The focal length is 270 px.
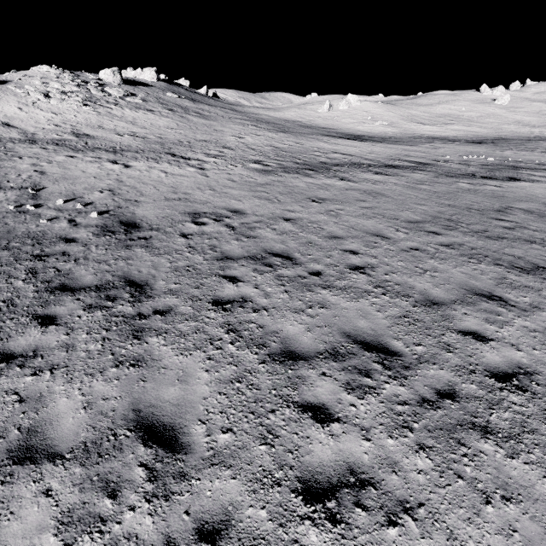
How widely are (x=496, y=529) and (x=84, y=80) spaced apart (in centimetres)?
5357

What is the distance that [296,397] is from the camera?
4.55 metres

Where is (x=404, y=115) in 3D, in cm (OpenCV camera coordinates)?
(3016, -3602, 6247)

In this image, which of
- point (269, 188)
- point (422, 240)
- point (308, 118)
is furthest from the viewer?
point (308, 118)

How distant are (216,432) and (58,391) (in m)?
2.74

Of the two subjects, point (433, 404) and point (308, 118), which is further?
point (308, 118)

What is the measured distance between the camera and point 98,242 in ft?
28.9

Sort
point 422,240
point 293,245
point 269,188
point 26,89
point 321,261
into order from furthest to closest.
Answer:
point 26,89 → point 269,188 → point 422,240 → point 293,245 → point 321,261

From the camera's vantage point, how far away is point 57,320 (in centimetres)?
580

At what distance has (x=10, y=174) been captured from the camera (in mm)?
14555

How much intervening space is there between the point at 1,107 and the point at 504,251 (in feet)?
134

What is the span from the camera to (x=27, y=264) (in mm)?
7578

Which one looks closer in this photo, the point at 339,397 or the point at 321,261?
the point at 339,397

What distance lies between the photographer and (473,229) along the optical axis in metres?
11.0

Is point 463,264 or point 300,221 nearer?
point 463,264

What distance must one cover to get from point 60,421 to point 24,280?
15.5 feet

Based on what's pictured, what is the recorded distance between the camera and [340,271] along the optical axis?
7957 millimetres

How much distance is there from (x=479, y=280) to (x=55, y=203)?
16.0 meters

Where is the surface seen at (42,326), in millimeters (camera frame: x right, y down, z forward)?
(-4765, 1101, 5637)

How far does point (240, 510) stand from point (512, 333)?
6531 mm

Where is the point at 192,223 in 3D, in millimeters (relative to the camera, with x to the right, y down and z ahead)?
(-3103, -1921, 10508)

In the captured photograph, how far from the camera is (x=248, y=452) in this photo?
381 cm

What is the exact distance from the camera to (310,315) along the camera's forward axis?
20.7 feet
